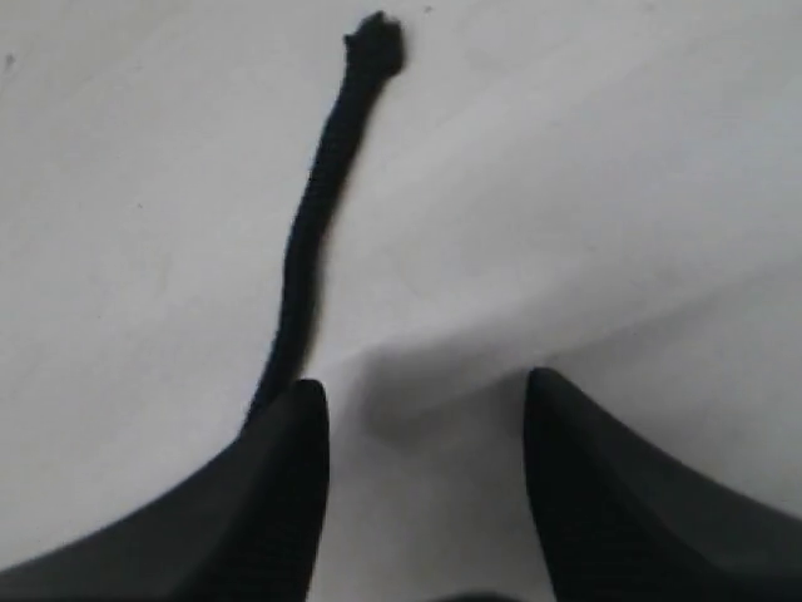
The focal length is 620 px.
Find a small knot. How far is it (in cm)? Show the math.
Pixel: (374, 47)
Endpoints: (347, 49), (403, 42)
Size in the image = √((403 − 347)² + (49 − 42)²) = 56 px
True size ≈ 1.2 cm
Distance from the camera = focal length × true size / size in the image = 620 × 1.2 / 56 = 13.3 cm
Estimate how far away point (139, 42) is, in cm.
14.9
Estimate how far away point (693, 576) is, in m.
0.05
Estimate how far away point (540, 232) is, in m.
0.12
